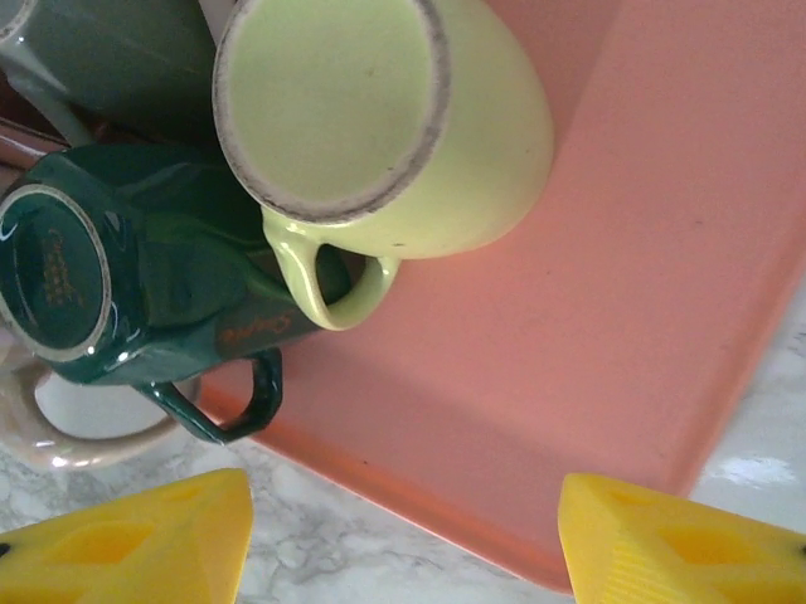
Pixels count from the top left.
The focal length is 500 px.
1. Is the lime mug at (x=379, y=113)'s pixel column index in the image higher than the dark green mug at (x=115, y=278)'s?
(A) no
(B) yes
(B)
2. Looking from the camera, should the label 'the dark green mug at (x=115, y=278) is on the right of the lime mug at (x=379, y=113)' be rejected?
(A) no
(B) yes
(B)
